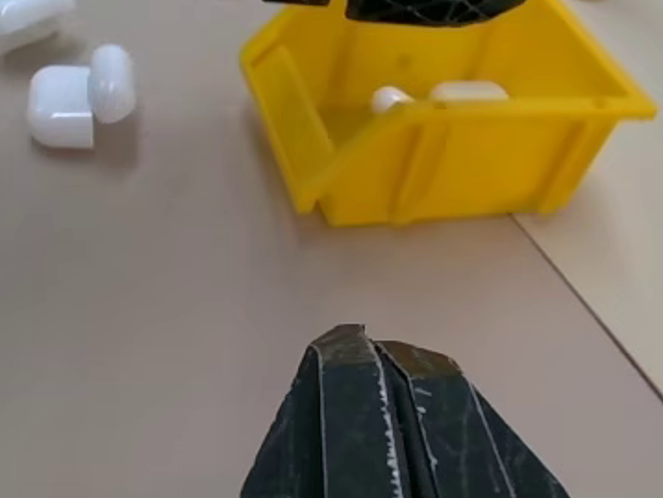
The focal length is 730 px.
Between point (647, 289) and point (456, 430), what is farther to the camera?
point (647, 289)

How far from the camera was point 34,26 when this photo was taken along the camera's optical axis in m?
0.370

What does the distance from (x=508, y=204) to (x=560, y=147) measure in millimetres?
40

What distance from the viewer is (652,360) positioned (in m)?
0.339

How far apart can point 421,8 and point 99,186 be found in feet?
0.527

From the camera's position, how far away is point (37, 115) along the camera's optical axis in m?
0.332

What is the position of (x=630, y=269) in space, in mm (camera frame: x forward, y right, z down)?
(382, 155, 11)

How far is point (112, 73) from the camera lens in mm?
344

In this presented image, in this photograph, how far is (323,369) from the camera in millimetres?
75

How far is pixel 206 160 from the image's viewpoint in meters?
0.364

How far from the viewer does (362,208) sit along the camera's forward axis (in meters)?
0.335

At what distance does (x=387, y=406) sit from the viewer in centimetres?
7.0

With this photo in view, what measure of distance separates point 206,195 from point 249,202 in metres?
0.020

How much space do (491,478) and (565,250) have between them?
13.22 inches

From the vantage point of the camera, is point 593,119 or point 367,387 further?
point 593,119

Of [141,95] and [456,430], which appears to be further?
[141,95]

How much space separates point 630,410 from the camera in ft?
1.032

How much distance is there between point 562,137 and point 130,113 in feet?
0.692

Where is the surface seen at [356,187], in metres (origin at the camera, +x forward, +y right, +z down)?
(0.321, 0.011, -0.026)

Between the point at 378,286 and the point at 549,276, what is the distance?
92 mm

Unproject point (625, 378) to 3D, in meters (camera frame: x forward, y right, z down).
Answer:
(0.327, 0.133, 0.059)
